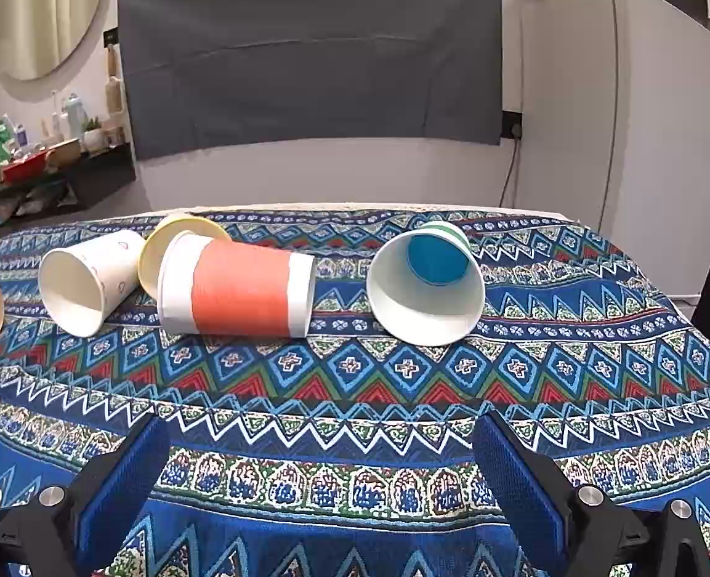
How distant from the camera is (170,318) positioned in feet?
0.701

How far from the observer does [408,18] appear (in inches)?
34.57

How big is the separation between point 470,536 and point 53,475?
0.692 ft

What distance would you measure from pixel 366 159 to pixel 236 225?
2.463ft

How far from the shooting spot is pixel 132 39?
0.841 metres

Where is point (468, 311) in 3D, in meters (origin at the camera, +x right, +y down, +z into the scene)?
(0.077, 0.015, 0.248)

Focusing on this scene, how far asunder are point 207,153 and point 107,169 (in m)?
0.318

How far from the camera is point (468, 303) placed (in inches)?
10.00

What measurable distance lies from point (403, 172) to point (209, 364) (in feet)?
3.305

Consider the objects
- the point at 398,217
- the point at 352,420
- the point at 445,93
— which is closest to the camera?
the point at 352,420

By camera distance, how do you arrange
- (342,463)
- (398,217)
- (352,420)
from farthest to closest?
(398,217)
(352,420)
(342,463)

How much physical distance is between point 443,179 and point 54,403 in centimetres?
113.9

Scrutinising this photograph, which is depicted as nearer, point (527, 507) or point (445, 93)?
point (527, 507)

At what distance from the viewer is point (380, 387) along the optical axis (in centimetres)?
21.3

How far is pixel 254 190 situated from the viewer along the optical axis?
1.123 meters

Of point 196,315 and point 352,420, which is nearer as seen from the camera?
point 352,420

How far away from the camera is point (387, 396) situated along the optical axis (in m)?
0.206

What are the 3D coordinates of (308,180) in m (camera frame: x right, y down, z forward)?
(-0.138, -0.329, 1.116)

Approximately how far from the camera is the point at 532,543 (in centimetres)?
6.6

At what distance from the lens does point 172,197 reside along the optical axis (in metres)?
1.121

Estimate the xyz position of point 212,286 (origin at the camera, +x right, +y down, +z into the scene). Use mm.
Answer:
(-84, -2, 213)

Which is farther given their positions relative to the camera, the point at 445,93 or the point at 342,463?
the point at 445,93

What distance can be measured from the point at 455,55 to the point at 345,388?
1084 millimetres
